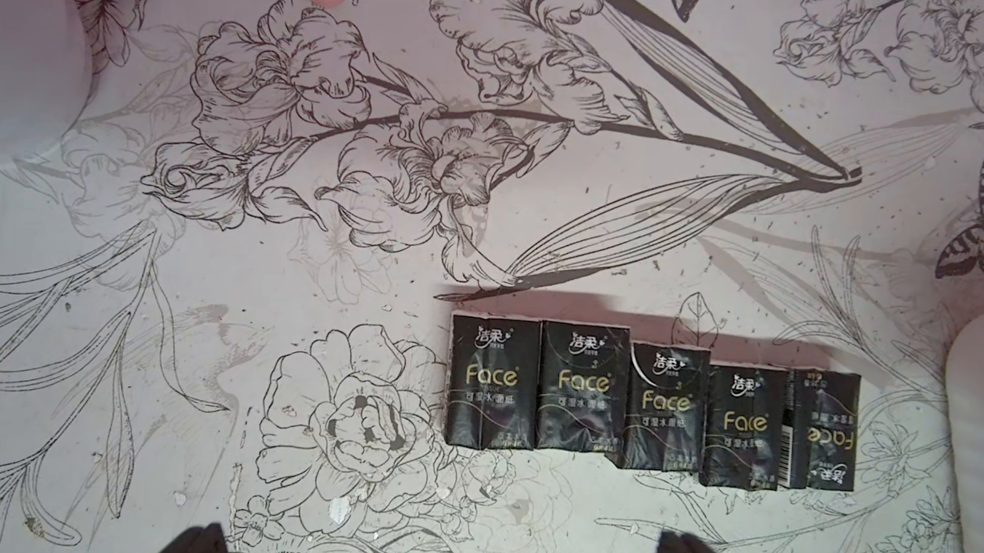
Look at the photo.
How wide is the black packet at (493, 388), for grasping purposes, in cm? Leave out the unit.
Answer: 4.4
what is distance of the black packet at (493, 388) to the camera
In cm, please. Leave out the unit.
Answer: 24.3
